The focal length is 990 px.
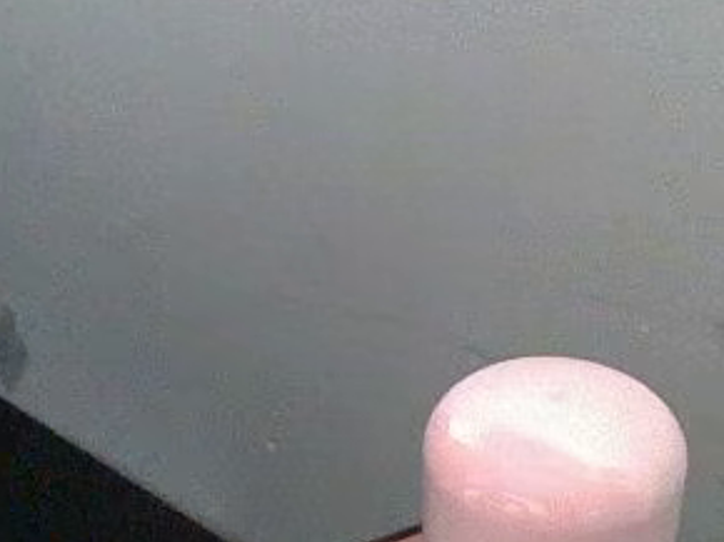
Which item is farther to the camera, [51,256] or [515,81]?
[51,256]

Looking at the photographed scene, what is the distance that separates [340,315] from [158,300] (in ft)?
0.584

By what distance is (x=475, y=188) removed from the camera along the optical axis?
429 mm

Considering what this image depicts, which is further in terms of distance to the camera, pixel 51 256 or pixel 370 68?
pixel 51 256

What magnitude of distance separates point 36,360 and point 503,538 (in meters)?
0.741

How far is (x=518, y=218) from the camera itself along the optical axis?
1.361 feet

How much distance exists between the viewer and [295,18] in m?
0.501

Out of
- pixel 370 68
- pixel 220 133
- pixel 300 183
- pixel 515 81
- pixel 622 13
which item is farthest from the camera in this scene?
pixel 220 133

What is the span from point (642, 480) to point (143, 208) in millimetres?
558

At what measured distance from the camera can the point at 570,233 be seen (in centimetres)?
39.5

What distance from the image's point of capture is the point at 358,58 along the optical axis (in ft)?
1.548

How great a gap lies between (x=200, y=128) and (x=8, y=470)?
30.5 centimetres

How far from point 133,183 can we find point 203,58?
115mm

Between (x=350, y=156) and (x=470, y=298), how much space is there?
0.319ft

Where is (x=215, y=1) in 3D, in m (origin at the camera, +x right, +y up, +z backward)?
(-0.076, 0.143, -0.546)

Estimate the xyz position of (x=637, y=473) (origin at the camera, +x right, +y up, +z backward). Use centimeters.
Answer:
(3.2, -2.4, -11.1)

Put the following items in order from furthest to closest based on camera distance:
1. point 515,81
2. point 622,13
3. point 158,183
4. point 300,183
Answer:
1. point 158,183
2. point 300,183
3. point 515,81
4. point 622,13

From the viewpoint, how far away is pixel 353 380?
0.514 meters

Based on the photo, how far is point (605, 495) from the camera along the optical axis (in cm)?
10.9

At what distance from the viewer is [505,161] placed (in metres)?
0.414

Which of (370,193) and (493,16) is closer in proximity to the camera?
(493,16)

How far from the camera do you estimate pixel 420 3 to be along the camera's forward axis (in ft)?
1.430

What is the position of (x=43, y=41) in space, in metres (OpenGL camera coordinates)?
(-0.210, 0.153, -0.696)
